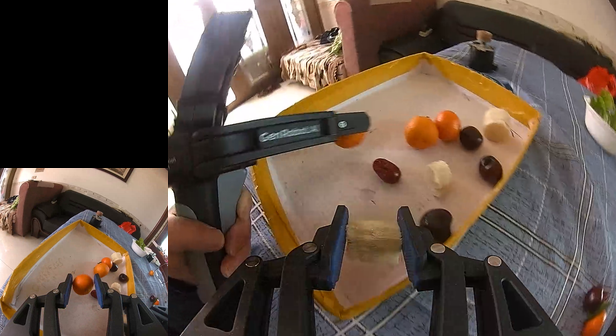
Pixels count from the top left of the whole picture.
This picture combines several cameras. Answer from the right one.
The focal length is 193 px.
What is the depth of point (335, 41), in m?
1.70
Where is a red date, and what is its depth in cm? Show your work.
Pixel: (386, 171)
Endpoints: (379, 178), (393, 163)
Apparent size = √((393 - 379)² + (178 - 163)²) = 21 px
Actual size ≈ 1.9 cm
Distance = focal length × actual size / apparent size = 193 × 1.9 / 21 = 17.5 cm
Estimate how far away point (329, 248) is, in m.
0.08
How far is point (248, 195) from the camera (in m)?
0.12
